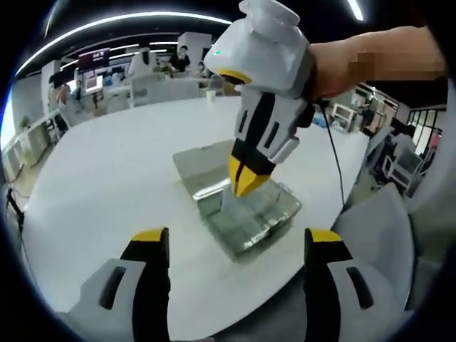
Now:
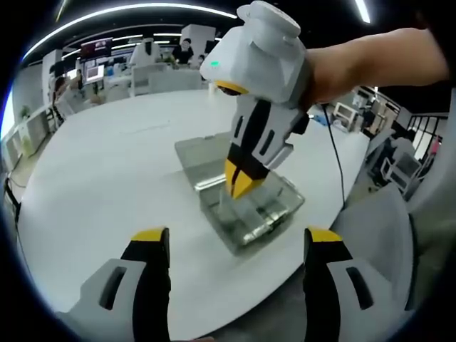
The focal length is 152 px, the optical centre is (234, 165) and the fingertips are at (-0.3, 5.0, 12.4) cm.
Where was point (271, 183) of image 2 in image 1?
[268, 189]
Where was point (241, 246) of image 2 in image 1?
[240, 252]
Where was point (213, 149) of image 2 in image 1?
[210, 159]
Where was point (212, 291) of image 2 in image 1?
[212, 296]
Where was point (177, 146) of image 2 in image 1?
[175, 157]
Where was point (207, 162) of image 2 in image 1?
[205, 172]
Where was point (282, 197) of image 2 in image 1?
[280, 203]
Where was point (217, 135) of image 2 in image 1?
[214, 145]
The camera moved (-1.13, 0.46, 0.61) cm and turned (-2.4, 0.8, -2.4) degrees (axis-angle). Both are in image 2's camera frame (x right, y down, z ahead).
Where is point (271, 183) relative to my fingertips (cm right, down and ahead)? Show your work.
Match in image 1: (268, 189)
Lens distortion: small
Corrected for the turn = (268, 189) rotated by (2.4, -0.8, 2.4) degrees = (265, 184)
Shift in x = 265 − 271 = -6 px, too small to triangulate
Depth ≈ 32.0 cm
Right of the camera ≈ 8.0 cm
Down from the camera ≈ 3.8 cm
From the fingertips = (right, down, depth) − fingertips = (8.0, 3.8, 32.0) − (-0.3, 5.0, 12.4) = (8.3, -1.2, 19.6) cm
If I closed now, would that point be between the fingertips? no
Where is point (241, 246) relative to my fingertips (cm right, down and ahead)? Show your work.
Match in image 1: (240, 252)
Lens distortion: too large to triangulate
Depth ≈ 22.3 cm
Right of the camera ≈ 1.1 cm
Down from the camera ≈ 13.1 cm
From the fingertips = (right, down, depth) − fingertips = (1.1, 13.1, 22.3) − (-0.3, 5.0, 12.4) = (1.4, 8.1, 9.9) cm
If I closed now, would that point be between the fingertips? no
